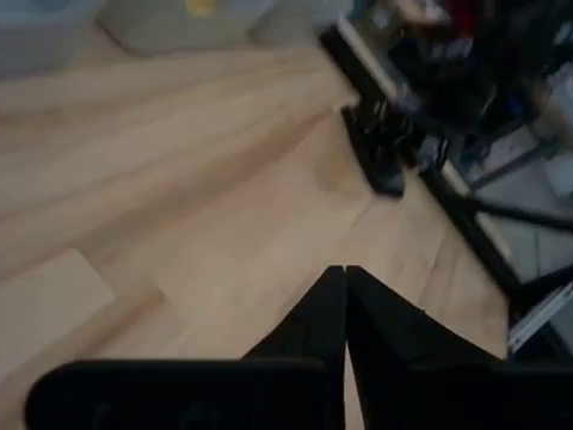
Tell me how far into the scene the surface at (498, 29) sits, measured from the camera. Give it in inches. The camera is 14 in from the surface at (498, 29).
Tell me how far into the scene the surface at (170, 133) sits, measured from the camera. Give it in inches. The camera is 14 in from the surface at (170, 133).
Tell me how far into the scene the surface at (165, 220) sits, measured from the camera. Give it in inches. The camera is 12 in from the surface at (165, 220).
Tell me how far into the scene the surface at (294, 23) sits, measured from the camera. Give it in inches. The camera is 20 in from the surface at (294, 23).
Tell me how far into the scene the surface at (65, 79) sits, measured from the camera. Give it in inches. The camera is 12 in from the surface at (65, 79).
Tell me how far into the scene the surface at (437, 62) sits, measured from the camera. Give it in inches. The camera is 18 in from the surface at (437, 62).
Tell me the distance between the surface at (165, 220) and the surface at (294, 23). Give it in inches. Roughly 13 in.
